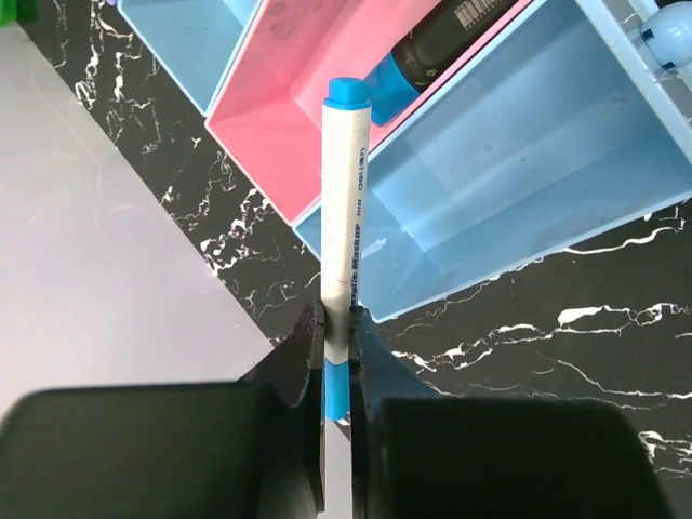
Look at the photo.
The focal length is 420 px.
<question>Out of the spot at pixel <621, 447> and the spot at pixel <250, 260>, which is closer in?</question>
<answer>Pretty sure it's the spot at pixel <621, 447>.</answer>
<question>Out of the spot at pixel <31, 154> and the spot at pixel <630, 111>, which is closer in?</question>
<answer>Pretty sure it's the spot at pixel <630, 111>.</answer>
<question>Out of the spot at pixel <83, 257> and the spot at pixel <652, 277>, which is closer in?</question>
<answer>Pretty sure it's the spot at pixel <652, 277>.</answer>
